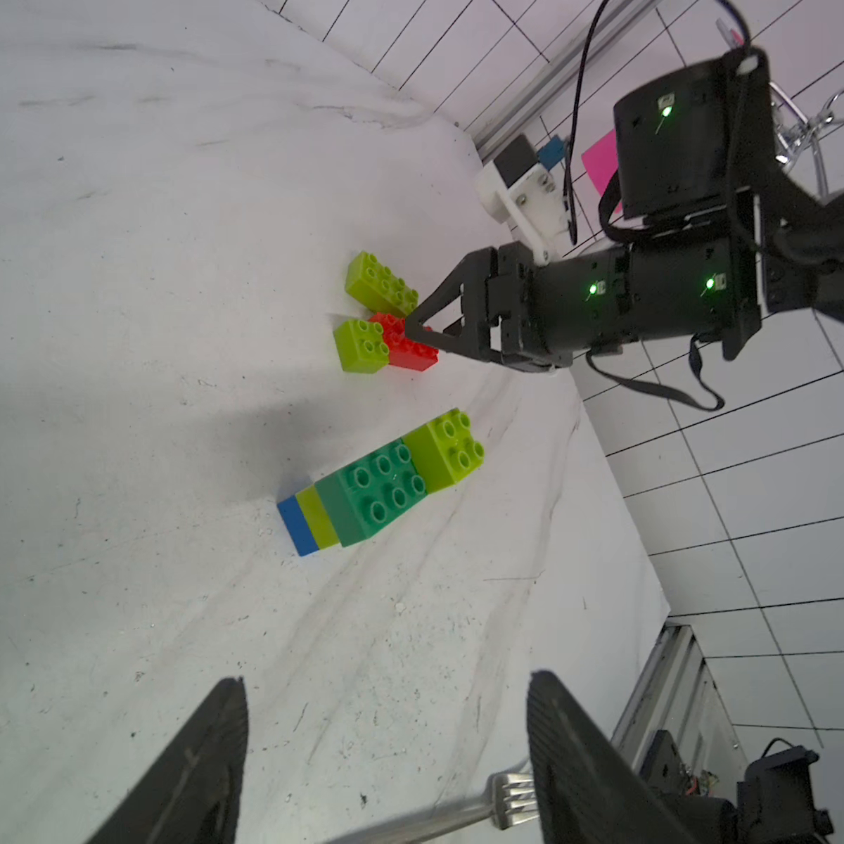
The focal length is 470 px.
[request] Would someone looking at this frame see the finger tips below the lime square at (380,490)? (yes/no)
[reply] Yes
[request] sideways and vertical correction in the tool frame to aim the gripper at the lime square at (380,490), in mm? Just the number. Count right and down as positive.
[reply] [1, 43]
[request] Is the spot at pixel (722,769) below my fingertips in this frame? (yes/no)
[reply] Yes
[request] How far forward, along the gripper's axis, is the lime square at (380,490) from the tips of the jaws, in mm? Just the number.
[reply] 130
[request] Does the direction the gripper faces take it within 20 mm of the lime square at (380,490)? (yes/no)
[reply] No
